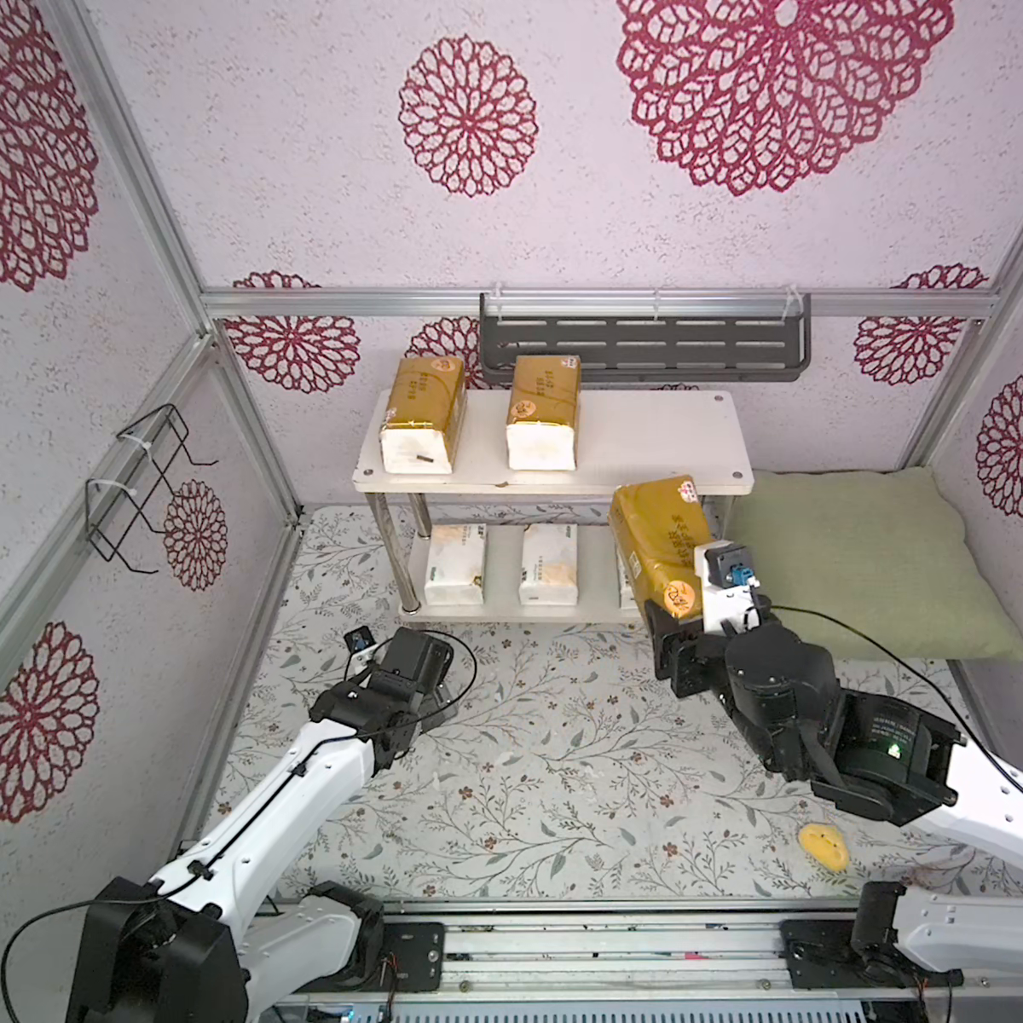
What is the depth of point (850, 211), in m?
0.881
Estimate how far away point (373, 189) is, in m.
0.844
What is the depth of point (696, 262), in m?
0.925
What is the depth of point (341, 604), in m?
1.097
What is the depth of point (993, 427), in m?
1.006
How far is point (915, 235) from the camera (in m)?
0.906
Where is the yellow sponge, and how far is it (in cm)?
(829, 847), 81.7 cm
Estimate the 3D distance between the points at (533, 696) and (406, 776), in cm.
21.8
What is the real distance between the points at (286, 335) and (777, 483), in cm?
85.3
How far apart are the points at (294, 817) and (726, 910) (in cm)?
59.0
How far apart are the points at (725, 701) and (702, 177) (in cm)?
70.3
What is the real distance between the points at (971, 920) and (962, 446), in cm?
79.3
